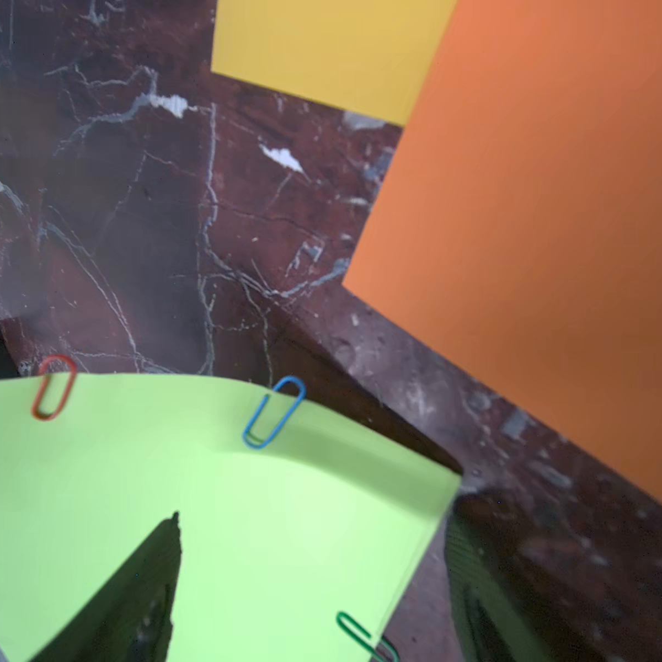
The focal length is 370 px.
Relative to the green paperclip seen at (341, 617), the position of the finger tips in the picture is higher.
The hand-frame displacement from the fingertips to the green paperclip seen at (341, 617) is 0.9 cm to the right, 4.5 cm down and 0.6 cm forward.
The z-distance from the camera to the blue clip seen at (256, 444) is 12.2 cm.
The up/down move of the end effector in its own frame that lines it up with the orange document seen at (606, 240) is 7.1 cm up.
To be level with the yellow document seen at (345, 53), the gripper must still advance 4.3 cm.
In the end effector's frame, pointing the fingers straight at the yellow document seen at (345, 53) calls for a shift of 0.7 cm to the right and 10.2 cm up.
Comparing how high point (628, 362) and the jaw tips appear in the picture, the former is higher.
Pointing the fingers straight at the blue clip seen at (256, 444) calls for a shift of 1.9 cm to the left and 0.1 cm up.
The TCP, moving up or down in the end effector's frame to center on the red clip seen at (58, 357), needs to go 3.1 cm down.
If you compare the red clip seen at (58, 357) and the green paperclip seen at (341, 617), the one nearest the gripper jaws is the green paperclip.
